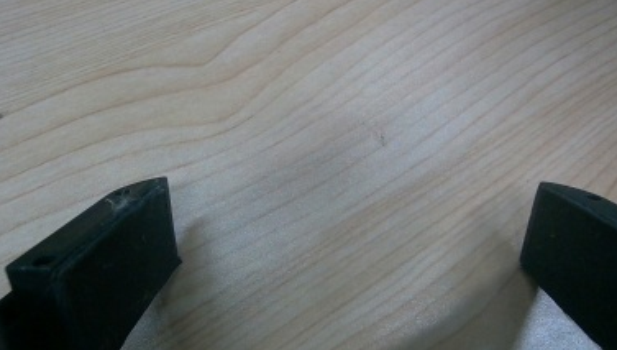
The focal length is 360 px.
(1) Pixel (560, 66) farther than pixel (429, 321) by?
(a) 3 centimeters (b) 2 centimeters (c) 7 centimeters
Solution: (a) 3 centimeters
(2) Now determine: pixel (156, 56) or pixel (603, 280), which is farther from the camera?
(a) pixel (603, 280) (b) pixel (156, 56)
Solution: (b) pixel (156, 56)
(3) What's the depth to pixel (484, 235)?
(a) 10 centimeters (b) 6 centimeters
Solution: (a) 10 centimeters
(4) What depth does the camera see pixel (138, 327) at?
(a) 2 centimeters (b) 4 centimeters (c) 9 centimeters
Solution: (c) 9 centimeters
